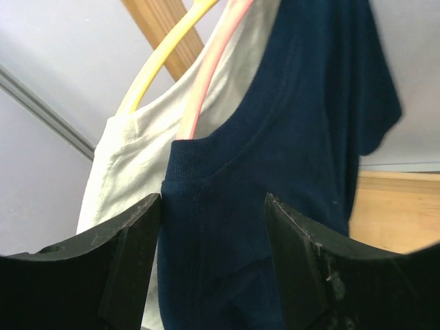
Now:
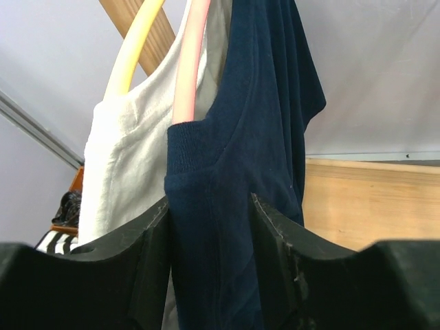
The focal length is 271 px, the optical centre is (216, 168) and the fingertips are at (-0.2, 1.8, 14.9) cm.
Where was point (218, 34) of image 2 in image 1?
[256, 51]
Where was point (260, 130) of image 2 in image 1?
[290, 144]
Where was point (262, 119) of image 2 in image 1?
[294, 134]
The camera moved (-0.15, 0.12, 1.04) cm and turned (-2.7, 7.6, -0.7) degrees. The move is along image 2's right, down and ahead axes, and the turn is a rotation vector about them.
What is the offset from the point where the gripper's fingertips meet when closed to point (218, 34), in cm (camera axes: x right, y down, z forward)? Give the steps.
Same point in image 1: (256, 51)
Lens distortion: small
Without the rotation = (256, 51) rotated by (2.7, -7.6, 0.7) degrees = (222, 37)
Disparity in x = 222 - 218 = 4 px, too small to triangulate
Depth by eye ≈ 19.3 cm
Right of the camera = (x - centre x) · depth / focal length = (218 - 216) · 19.3 / 271 = 0.1 cm
Down from the camera = (y - centre y) · depth / focal length = (34 - 168) · 19.3 / 271 = -9.5 cm
Offset = (right, down, depth) - fingertips = (0.1, -9.5, 19.3) - (-0.2, 1.8, 14.9) = (0.3, -11.3, 4.4) cm
Between the fingers? no
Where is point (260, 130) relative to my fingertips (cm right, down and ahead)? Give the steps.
Same point in image 1: (290, 144)
Lens distortion: small
Without the rotation = (290, 144) rotated by (2.7, -7.6, 0.7) degrees = (253, 133)
Disparity in x = 253 - 260 = -7 px, too small to triangulate
Depth by eye ≈ 18.1 cm
Right of the camera = (x - centre x) · depth / focal length = (260 - 216) · 18.1 / 271 = 2.9 cm
Down from the camera = (y - centre y) · depth / focal length = (130 - 168) · 18.1 / 271 = -2.5 cm
Offset = (right, down, depth) - fingertips = (2.9, -2.5, 18.1) - (-0.2, 1.8, 14.9) = (3.1, -4.3, 3.2) cm
Between the fingers? no
